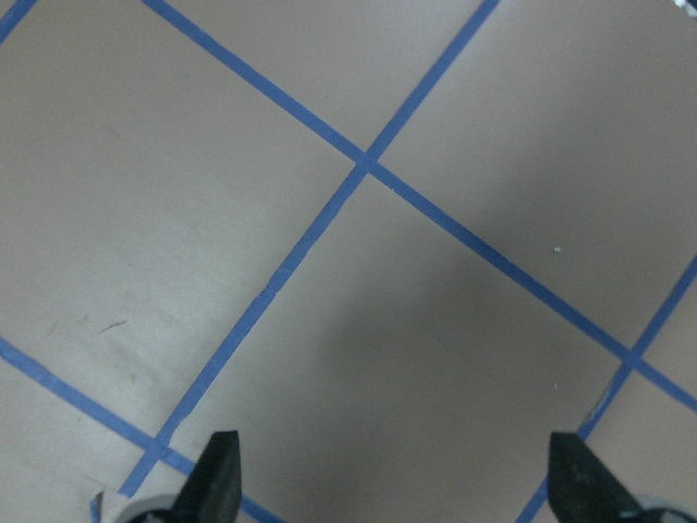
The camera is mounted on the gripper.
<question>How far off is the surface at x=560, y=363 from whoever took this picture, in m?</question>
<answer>about 0.364 m</answer>
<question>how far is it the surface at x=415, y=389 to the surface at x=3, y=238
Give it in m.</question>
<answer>about 0.291 m</answer>
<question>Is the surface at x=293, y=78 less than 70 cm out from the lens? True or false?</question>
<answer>true</answer>
